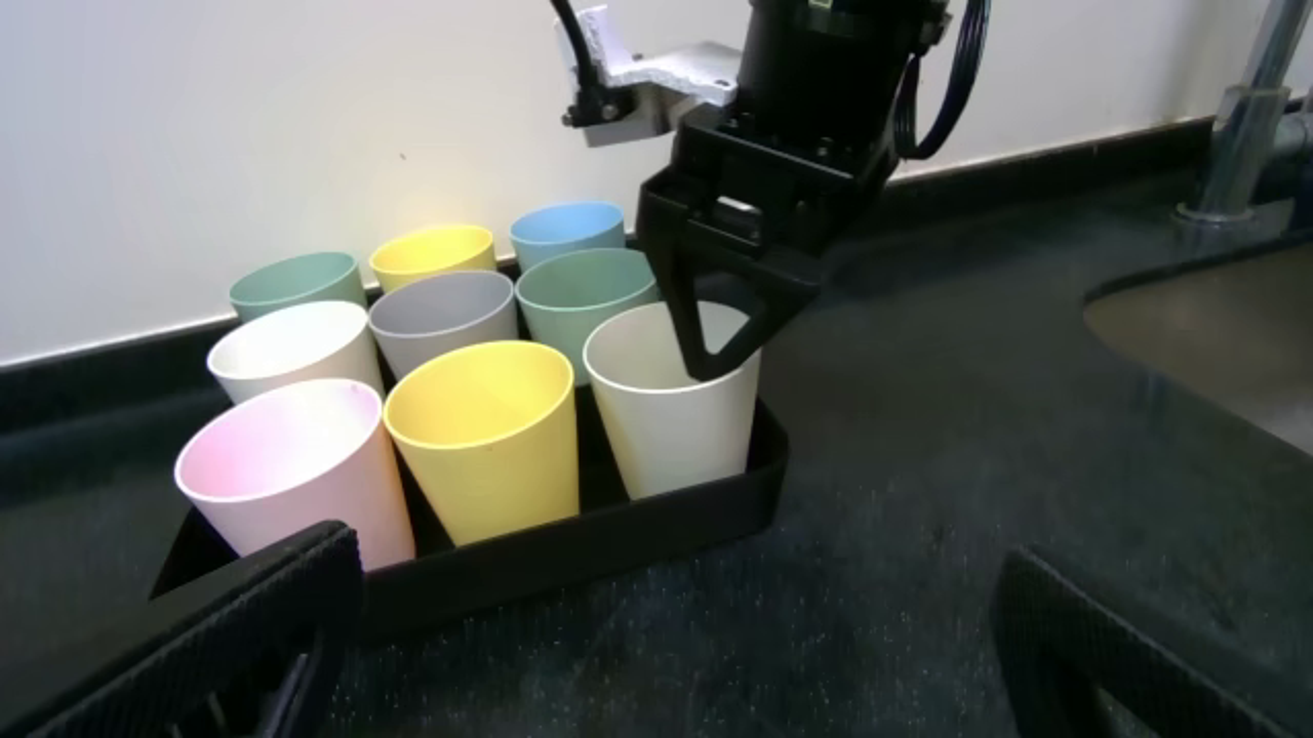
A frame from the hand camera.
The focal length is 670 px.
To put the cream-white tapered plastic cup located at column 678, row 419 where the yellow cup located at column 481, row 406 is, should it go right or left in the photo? Left.
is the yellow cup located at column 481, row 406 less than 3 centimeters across No.
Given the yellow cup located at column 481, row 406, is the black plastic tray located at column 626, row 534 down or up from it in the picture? Down.
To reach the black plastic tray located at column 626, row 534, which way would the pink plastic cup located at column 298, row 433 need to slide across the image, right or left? Right.
